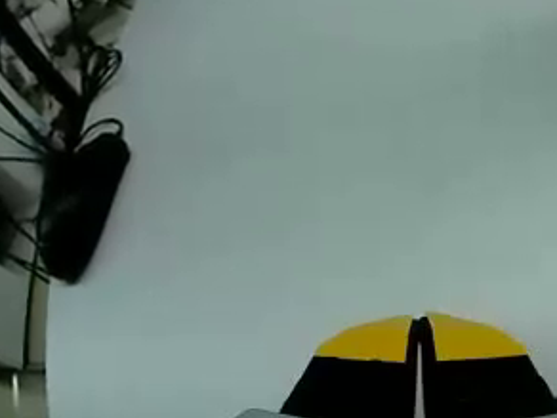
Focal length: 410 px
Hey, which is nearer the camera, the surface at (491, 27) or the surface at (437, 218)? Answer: the surface at (437, 218)
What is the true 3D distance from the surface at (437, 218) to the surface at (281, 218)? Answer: 3.1 inches
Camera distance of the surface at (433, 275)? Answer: 6.1 inches
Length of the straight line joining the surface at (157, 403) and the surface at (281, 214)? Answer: 4.9 inches
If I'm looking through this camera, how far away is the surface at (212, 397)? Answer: 7.0 inches
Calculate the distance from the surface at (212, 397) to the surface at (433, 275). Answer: 4.7 inches
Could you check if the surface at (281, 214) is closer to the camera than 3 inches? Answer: no
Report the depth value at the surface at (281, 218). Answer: 8.1 inches
